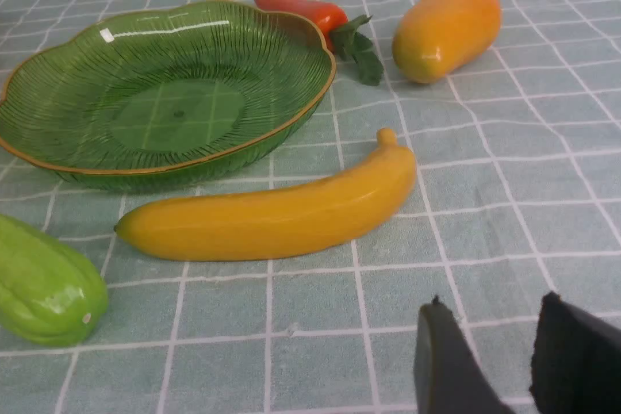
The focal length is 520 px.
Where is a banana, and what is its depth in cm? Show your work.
Position in the image: (268, 222)
Edges: (148, 254), (415, 169)
Apparent size = sqrt((415 - 148)**2 + (254 - 169)**2) = 280 px
Physical size ~ 16.0 cm
Depth = focal length * physical size / apparent size = 520 * 16.0 / 280 = 29.7 cm
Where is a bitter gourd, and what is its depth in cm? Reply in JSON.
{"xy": [20, 275], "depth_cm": 24.5}
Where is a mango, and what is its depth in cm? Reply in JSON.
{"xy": [443, 34], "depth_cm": 38.7}
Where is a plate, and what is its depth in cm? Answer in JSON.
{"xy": [159, 109], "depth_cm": 42.6}
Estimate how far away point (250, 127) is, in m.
0.393
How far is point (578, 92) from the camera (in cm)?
39.3
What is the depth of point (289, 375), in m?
0.241
